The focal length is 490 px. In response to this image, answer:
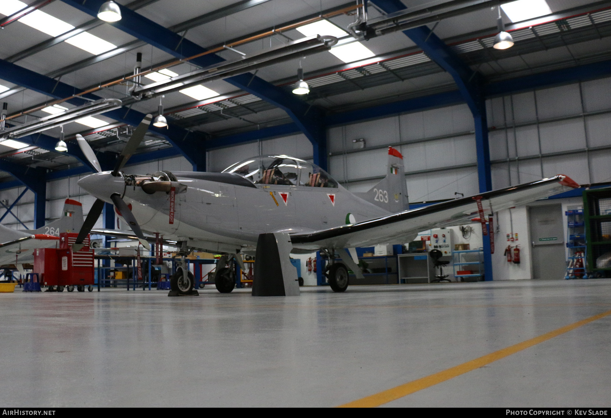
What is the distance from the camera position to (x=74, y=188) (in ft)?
104

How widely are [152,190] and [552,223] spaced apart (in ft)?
55.1

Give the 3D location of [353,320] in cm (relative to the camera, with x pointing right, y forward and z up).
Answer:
(28, 285, -65)

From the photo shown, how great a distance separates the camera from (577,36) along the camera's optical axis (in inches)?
642

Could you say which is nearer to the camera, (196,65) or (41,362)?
(41,362)

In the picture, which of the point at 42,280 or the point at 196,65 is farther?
the point at 196,65

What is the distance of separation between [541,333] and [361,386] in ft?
3.97

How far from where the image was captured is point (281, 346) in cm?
182

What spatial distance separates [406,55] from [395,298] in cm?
1323

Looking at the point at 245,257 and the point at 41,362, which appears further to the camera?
the point at 245,257

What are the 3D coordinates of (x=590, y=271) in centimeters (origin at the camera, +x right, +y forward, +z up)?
(869, 1484, -192)

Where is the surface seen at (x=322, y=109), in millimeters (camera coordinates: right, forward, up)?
(791, 22625, 4630)

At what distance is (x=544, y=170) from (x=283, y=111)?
11748 millimetres

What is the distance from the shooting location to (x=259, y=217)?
8.46 meters

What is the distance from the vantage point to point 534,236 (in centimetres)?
1939

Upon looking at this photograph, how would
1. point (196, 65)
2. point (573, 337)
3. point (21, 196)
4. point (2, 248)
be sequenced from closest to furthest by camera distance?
point (573, 337) → point (2, 248) → point (196, 65) → point (21, 196)

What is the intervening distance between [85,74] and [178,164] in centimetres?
941

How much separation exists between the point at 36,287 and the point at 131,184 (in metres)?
8.53

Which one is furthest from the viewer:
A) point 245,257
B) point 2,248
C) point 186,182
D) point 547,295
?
point 245,257

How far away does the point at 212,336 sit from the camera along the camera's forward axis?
223 centimetres

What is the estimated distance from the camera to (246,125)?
2498cm

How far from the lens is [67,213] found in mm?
16609

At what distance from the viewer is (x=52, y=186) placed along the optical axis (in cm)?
3312
